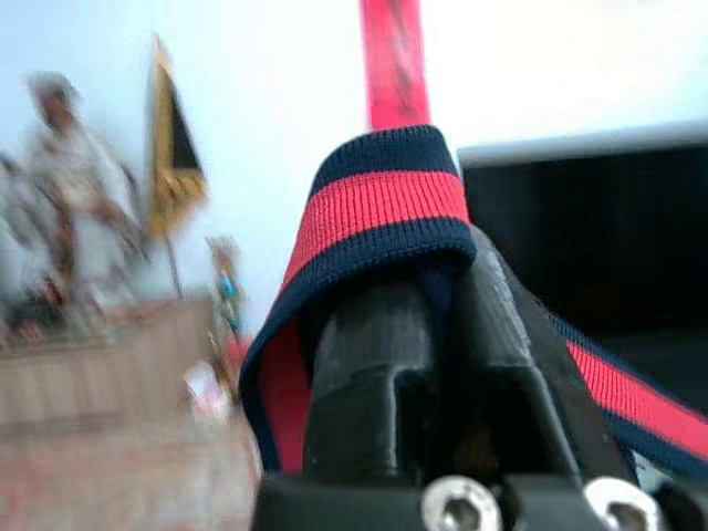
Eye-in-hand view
Between the spot at pixel (670, 470) and the spot at pixel (44, 397), the one closer to the camera is the spot at pixel (670, 470).
A string stretched from the spot at pixel (312, 266) to the spot at pixel (44, 397) would measure 106 cm.
The distance from the camera to the spot at pixel (430, 169) is 7 cm.
The spot at pixel (312, 266) has a depth from the camera of 6 cm.
The spot at pixel (433, 210) lies at roughly 6 cm from the camera.
The camera's distance to the spot at pixel (372, 170) comes out to 7 cm.
Taking depth into account, the spot at pixel (430, 169) and the spot at pixel (370, 288) are 2 cm apart.
